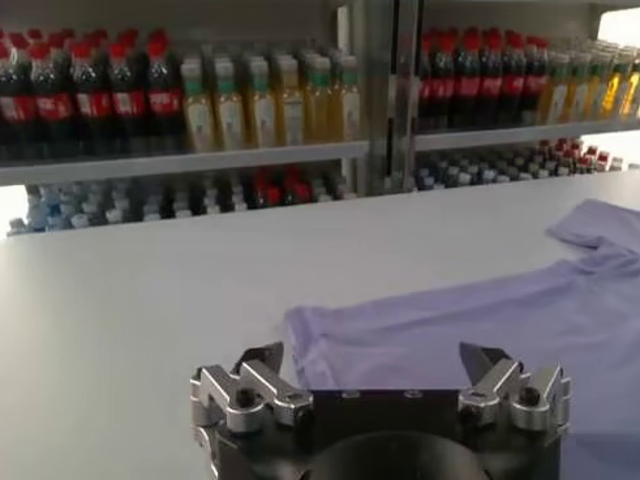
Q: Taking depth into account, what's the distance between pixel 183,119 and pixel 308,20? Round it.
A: 21 inches
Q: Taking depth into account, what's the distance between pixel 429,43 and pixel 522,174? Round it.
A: 20 inches
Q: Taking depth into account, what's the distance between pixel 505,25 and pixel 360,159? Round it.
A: 30 inches
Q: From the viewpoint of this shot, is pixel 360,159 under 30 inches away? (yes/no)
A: no
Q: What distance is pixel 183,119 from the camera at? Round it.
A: 39 inches
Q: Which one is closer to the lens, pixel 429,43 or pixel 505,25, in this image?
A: pixel 429,43
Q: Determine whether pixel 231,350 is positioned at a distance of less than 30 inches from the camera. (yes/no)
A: yes
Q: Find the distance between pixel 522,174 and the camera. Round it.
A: 51 inches
